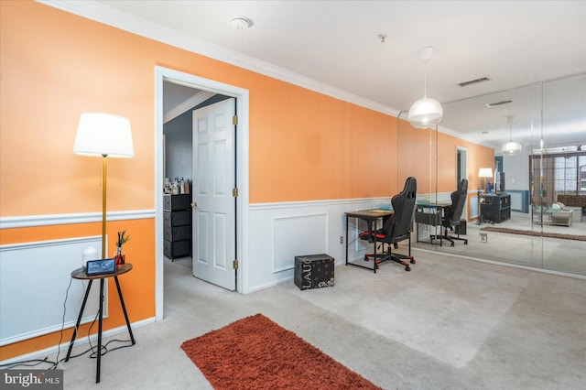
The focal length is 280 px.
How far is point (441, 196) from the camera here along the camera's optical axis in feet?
15.7

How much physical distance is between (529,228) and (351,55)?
3.48 m

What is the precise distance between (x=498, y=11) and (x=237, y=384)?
10.7 ft

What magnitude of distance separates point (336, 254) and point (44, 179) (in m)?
3.35

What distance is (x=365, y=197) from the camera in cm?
460

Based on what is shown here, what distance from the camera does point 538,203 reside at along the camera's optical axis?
3.80 m

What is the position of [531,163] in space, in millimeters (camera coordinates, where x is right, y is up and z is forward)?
(3348, 443, 3873)

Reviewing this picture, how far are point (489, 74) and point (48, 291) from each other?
16.3 feet

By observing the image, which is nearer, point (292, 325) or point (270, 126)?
point (292, 325)

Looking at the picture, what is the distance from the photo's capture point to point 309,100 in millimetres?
3674

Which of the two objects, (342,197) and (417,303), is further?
(342,197)

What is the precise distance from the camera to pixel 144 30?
233 cm

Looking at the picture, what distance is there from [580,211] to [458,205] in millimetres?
1411

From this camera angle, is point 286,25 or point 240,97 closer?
point 286,25

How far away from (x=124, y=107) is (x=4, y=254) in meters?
1.29

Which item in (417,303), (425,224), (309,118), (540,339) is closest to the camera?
(540,339)

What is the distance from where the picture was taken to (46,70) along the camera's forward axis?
192 cm

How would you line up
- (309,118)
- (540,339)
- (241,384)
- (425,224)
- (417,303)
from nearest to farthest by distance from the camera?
(241,384), (540,339), (417,303), (309,118), (425,224)

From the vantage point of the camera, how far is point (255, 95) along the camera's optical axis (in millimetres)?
3090

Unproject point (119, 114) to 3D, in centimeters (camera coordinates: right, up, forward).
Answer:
(-139, 64, 222)

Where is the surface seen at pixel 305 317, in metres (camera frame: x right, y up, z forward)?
(0.11, -1.10, 2.48)

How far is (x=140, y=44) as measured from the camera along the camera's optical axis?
7.64 feet

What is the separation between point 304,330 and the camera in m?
2.26
